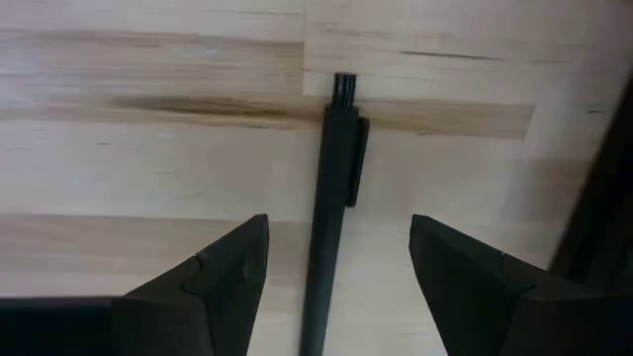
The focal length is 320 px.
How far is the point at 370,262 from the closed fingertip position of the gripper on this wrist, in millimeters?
20

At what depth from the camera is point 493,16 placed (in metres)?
0.085

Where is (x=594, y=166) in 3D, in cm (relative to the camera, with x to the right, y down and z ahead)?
(9.0, -0.3, 10.2)

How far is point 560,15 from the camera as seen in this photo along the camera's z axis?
0.278ft

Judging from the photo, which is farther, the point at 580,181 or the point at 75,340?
the point at 580,181

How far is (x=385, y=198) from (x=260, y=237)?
0.143ft

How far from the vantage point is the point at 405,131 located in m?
0.099

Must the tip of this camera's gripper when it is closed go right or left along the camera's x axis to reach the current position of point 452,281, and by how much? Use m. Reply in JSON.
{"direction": "right", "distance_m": 0.024}

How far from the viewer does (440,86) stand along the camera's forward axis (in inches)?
3.65

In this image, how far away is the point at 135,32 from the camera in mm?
87

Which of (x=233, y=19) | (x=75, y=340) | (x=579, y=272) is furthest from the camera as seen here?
(x=579, y=272)

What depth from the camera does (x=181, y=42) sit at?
0.290ft

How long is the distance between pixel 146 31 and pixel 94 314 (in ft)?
0.261

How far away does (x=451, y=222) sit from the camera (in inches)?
4.41

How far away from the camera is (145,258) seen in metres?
0.119

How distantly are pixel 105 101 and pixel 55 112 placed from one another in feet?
0.054

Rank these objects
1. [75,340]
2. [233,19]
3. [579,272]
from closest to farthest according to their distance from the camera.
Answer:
[75,340] < [233,19] < [579,272]

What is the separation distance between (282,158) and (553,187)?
9.0 centimetres

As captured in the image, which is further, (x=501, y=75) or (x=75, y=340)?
(x=501, y=75)

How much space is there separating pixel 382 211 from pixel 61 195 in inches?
4.31

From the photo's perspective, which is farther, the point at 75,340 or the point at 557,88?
the point at 557,88

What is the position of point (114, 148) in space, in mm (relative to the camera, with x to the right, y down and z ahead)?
(-64, -9, 102)

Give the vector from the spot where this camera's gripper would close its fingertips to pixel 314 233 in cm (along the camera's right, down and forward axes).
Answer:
(-1.1, 0.2, 0.4)

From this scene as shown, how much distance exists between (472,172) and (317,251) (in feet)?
0.192

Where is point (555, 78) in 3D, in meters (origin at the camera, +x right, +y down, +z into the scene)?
(0.069, -0.028, 0.091)

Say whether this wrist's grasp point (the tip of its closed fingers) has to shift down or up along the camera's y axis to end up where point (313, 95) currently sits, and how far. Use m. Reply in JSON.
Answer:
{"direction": "up", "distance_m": 0.042}

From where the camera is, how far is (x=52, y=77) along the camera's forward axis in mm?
92
